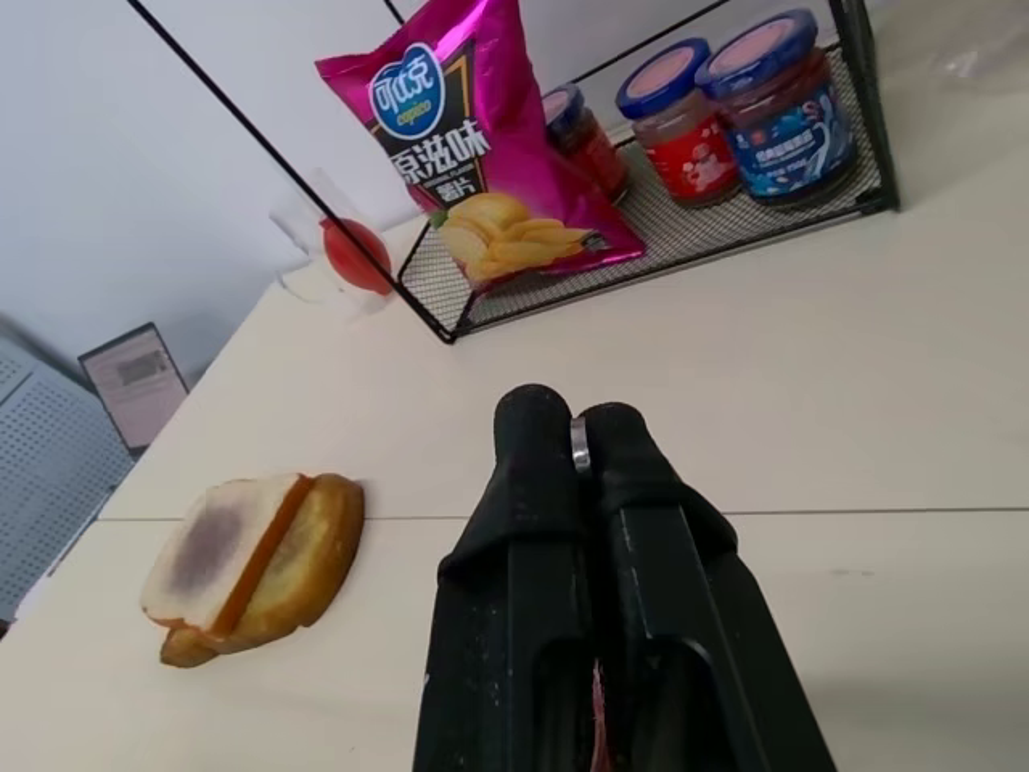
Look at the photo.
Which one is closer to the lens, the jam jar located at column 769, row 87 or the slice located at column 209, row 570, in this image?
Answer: jam jar
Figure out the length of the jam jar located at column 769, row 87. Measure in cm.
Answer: 9.0
